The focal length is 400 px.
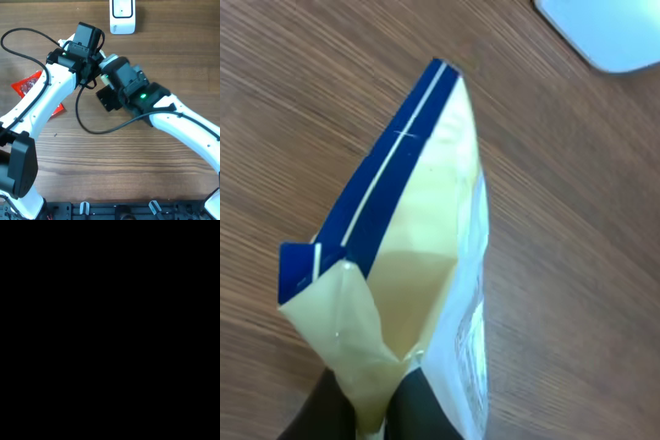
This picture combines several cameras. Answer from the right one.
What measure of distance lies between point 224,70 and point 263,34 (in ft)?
0.081

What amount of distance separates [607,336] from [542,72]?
205 mm

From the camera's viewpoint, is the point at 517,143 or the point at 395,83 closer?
the point at 395,83

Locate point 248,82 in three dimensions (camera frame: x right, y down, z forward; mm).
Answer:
(-88, -64, 171)

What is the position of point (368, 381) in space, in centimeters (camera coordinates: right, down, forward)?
(-1.3, 2.9, 7.0)

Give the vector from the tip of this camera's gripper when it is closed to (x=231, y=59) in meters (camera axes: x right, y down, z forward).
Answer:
(-0.077, -0.107, 0.073)

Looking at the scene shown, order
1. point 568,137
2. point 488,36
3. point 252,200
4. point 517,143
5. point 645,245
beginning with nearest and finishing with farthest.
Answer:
point 252,200 → point 488,36 → point 517,143 → point 568,137 → point 645,245

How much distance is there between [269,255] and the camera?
0.187m

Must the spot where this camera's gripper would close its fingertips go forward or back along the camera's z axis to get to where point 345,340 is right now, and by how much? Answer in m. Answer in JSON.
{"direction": "back", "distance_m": 0.023}

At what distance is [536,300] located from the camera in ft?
0.933

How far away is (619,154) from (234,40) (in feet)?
0.858

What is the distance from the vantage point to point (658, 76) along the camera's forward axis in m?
0.312

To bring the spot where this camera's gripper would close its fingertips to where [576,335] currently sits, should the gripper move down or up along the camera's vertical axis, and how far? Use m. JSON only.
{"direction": "down", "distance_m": 0.051}

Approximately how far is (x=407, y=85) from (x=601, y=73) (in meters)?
0.145

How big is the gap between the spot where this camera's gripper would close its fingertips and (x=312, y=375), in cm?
13.6

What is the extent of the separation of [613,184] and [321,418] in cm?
28.9

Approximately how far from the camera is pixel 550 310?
0.962ft

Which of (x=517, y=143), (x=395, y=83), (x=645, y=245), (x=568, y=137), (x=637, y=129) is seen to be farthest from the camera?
(x=645, y=245)

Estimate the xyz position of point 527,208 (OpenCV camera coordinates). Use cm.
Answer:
(5.5, -0.7, 26.8)

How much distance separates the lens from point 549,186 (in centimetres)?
27.5

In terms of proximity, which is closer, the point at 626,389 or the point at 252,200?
the point at 252,200

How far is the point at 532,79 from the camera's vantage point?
0.256m

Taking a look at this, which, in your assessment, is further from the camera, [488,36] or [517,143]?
[517,143]

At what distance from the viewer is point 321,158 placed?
19.4 cm

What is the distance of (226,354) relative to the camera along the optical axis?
18.2 centimetres

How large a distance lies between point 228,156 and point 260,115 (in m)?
0.025

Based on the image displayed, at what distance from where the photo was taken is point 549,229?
0.922 feet
